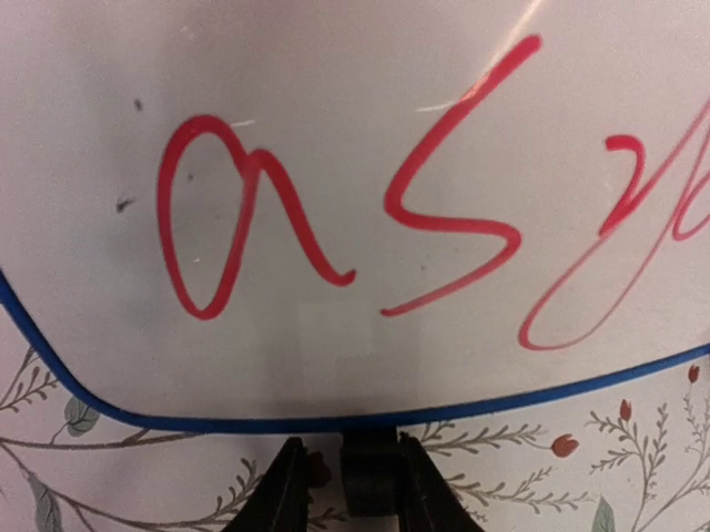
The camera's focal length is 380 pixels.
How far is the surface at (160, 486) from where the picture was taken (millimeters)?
approximately 91 mm
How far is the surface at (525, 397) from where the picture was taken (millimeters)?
approximately 99 mm
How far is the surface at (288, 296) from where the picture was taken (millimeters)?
approximately 68 mm
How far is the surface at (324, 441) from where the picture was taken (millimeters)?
approximately 98 mm
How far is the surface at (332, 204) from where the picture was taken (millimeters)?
approximately 61 mm
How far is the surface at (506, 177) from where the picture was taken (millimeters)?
approximately 62 mm
